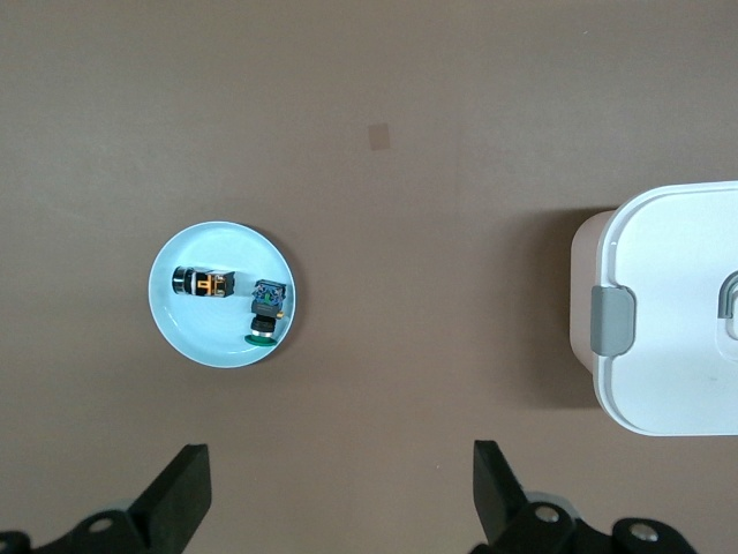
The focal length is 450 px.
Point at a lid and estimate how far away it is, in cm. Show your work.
Location: (667, 262)
Edges: (665, 187), (665, 434)
Span in pixels = 434 − 187 = 247 px
True span ≈ 22.9 cm
Distance from the camera = focal length × true span / span in pixels = 450 × 22.9 / 247 = 41.7 cm
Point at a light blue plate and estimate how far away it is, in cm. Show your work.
Location: (205, 328)
Edges: (149, 294), (294, 294)
Span in pixels = 294 − 149 = 145 px
True span ≈ 18.1 cm
Distance from the camera = focal length × true span / span in pixels = 450 × 18.1 / 145 = 56.2 cm
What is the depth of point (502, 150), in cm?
53.4
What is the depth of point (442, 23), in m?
0.515
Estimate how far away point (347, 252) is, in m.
0.557
